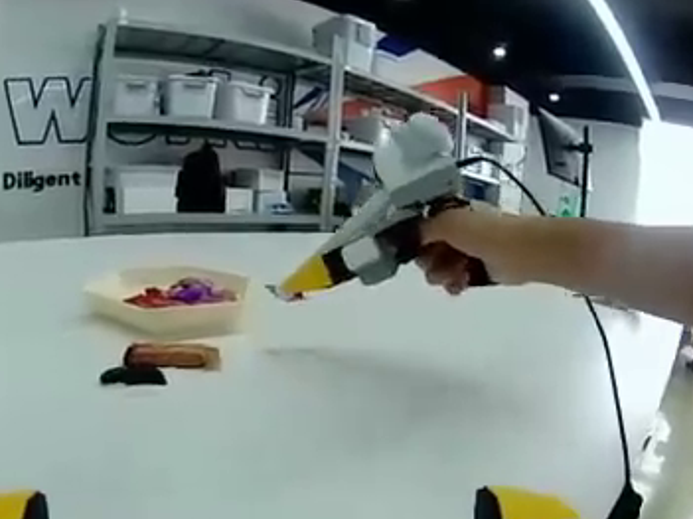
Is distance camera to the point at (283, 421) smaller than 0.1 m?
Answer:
nope
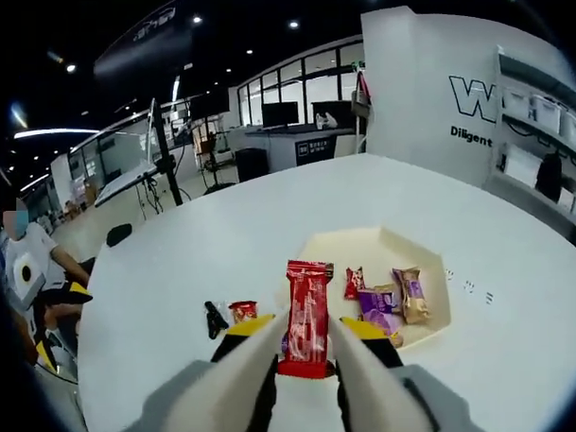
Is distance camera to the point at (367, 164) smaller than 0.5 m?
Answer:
nope
